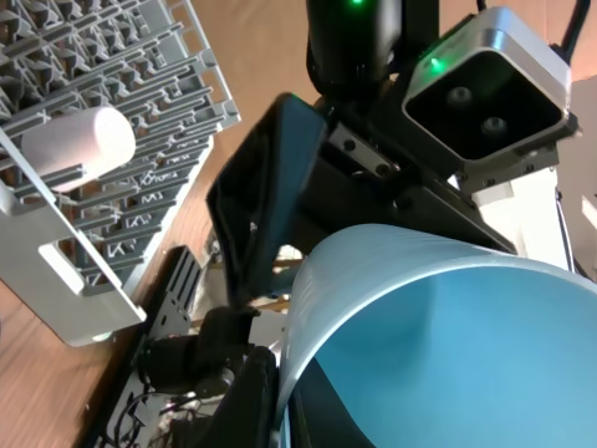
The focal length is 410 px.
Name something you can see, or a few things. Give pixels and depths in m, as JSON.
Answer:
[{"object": "cup", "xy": [459, 336], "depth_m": 0.131}]

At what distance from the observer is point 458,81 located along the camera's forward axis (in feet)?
0.478

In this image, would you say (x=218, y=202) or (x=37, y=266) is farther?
(x=37, y=266)

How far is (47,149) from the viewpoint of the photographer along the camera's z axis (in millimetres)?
360

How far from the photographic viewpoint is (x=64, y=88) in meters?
0.420

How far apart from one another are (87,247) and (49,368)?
0.478 feet

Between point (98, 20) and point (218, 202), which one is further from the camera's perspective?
point (98, 20)

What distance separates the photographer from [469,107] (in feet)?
0.498

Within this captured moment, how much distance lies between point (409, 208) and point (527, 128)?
52 mm

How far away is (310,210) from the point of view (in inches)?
7.33

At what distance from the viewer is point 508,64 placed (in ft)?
0.436

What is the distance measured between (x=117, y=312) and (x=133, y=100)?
0.313 metres

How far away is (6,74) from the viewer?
375 mm

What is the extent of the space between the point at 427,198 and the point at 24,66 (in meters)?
0.434

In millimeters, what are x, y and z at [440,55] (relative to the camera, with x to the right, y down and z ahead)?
(54, -65, 158)

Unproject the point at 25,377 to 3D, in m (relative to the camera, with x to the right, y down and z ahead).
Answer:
(-0.248, 0.139, 0.349)

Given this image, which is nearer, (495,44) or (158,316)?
(495,44)

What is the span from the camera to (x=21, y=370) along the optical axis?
0.348 metres
